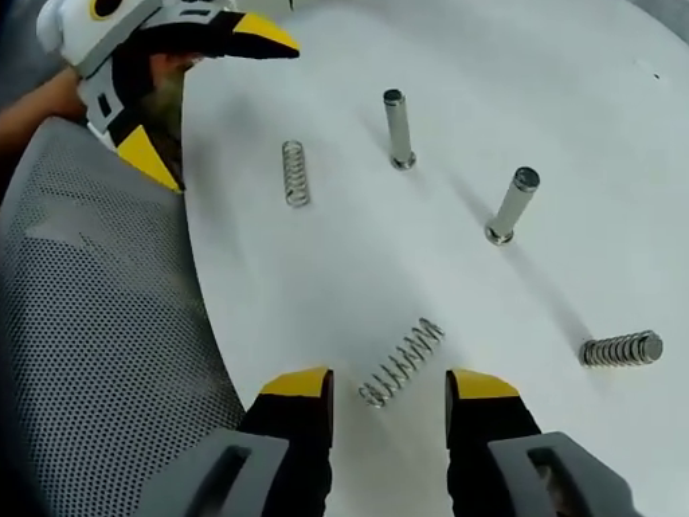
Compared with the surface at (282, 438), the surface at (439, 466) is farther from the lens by 4.5 centimetres.
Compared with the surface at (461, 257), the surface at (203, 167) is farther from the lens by 9.0 centimetres.
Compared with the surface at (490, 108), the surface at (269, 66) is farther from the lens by 10.4 centimetres.
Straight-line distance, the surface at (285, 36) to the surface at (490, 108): 15.9 centimetres.
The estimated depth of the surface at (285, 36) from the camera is 13.6 centimetres.
